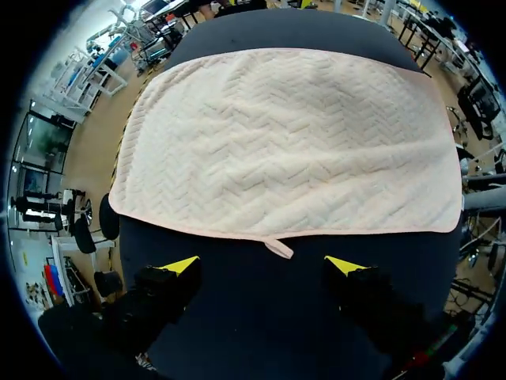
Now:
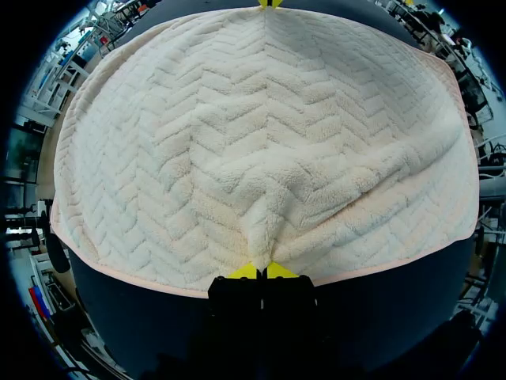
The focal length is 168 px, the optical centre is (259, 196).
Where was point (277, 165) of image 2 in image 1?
[269, 165]
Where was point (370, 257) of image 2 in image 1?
[324, 221]
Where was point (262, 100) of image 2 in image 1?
[265, 131]
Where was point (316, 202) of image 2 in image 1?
[288, 184]
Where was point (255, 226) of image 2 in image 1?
[257, 194]
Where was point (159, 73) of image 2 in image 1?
[206, 107]
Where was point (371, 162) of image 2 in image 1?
[323, 164]
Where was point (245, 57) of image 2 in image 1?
[258, 102]
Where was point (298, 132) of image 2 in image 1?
[282, 149]
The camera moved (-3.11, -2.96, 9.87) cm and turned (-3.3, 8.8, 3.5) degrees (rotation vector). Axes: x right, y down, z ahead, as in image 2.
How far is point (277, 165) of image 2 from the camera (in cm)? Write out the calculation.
Same point in image 1: (269, 165)
Lens distortion: small
With the camera's turn undone = (269, 165) rotated by (3.3, -8.8, -3.5) degrees = (241, 155)
Shift in x = 241 - 277 = -36 px
Pixels from centre = 241 - 259 = -18 px
Depth = (focal length * move right - pixels from centre * move ahead) / shift = (168 * (-3.11) - (-18) * 9.87) / (-36) = (-522.48 - (-177.66)) / (-36) = -344.82 / (-36) = 9.6 cm
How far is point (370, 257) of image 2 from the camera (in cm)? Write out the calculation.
Same point in image 1: (324, 221)
Lens distortion: too large to triangulate
Estimated depth: about 9.4 cm
